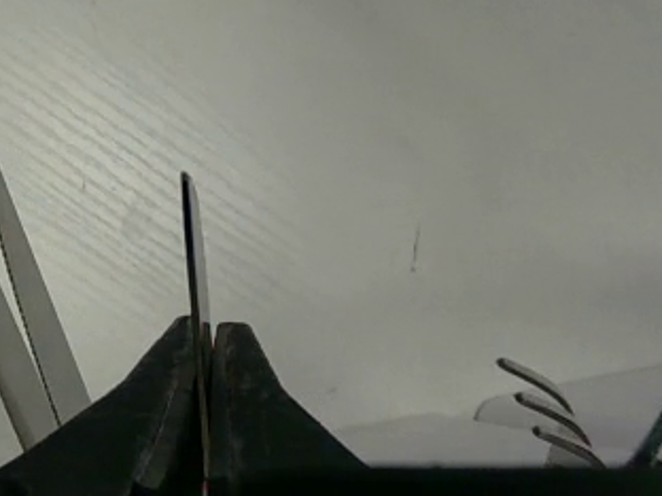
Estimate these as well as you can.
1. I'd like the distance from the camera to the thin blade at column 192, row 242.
0.283 metres
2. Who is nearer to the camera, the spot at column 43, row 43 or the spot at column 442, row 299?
the spot at column 43, row 43
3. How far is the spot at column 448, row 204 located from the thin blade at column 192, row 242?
0.103 metres
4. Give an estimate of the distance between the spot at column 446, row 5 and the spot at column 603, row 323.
0.142 metres
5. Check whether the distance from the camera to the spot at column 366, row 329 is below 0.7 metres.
yes
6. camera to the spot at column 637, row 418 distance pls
0.346 metres
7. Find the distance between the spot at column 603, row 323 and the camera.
0.346 metres
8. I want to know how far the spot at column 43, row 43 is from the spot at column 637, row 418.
0.270 metres
